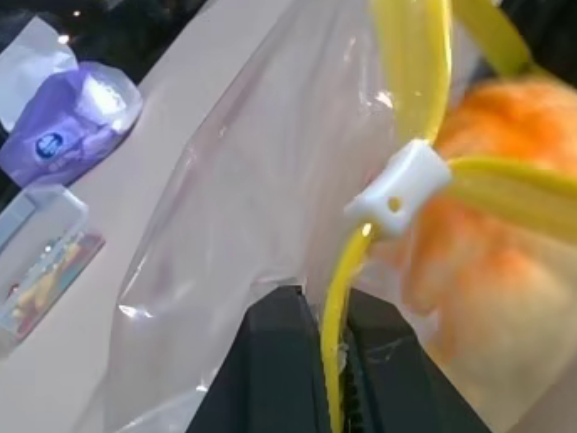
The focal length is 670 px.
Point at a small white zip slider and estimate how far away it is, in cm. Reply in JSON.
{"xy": [415, 173], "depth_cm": 8.4}
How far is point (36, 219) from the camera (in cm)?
45.2
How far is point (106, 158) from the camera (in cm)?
59.6
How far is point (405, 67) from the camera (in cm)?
10.3
